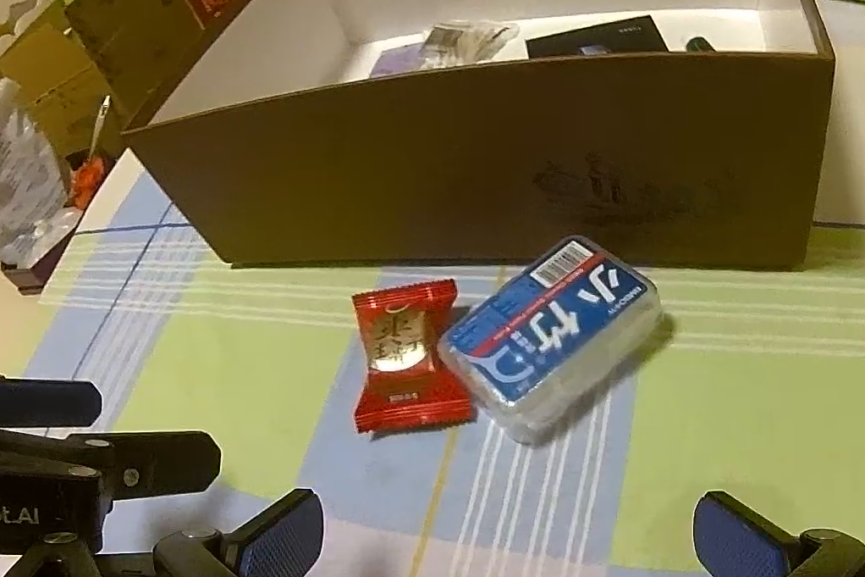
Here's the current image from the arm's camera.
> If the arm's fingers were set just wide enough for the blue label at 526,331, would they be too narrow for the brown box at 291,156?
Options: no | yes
yes
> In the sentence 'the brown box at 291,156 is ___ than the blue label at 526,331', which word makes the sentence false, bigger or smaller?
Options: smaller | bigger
smaller
